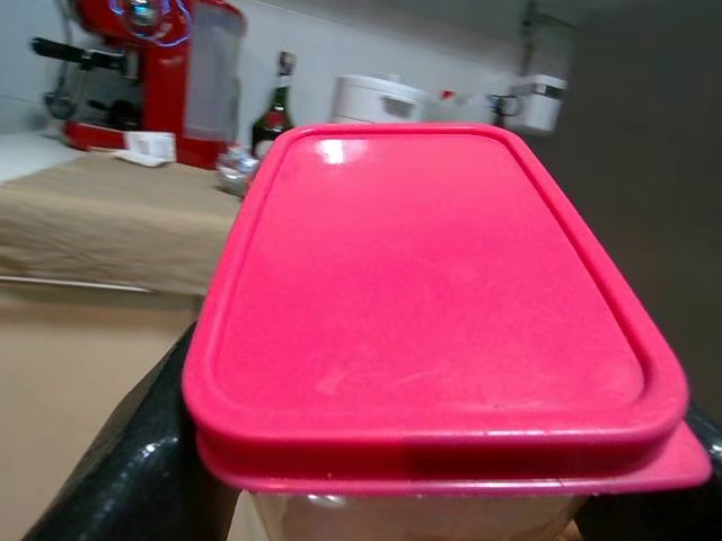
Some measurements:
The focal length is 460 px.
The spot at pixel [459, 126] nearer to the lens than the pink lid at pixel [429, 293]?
no
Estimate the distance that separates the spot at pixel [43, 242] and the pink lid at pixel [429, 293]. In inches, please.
roughly 19.6 in
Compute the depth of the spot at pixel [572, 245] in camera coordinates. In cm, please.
roughly 7.0 cm
